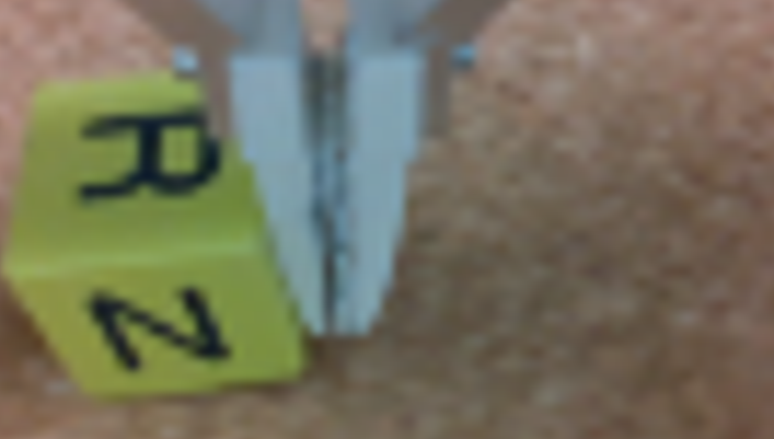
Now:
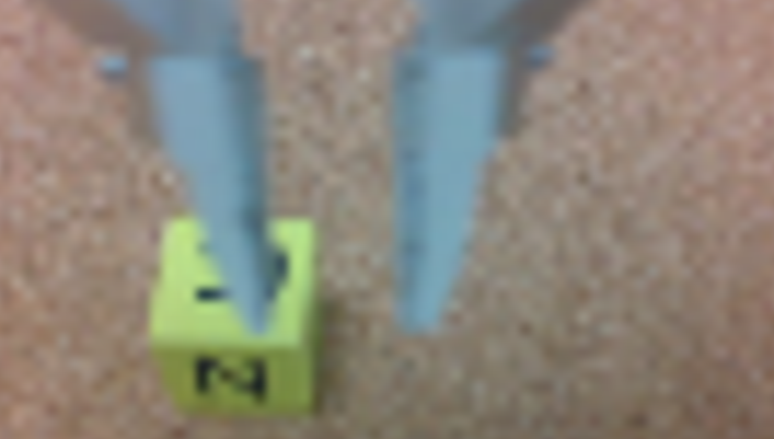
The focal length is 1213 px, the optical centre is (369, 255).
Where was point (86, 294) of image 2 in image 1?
out of view
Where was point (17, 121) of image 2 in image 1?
out of view
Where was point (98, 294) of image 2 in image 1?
out of view
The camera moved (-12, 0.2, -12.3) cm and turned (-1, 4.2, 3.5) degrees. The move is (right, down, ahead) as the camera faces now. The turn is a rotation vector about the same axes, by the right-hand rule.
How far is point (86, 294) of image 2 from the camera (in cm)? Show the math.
Same point in image 1: out of view, so can't triangulate
Estimated depth ~ 31.3 cm
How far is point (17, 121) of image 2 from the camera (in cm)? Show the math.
Same point in image 1: out of view, so can't triangulate
Estimated depth ~ 34.5 cm
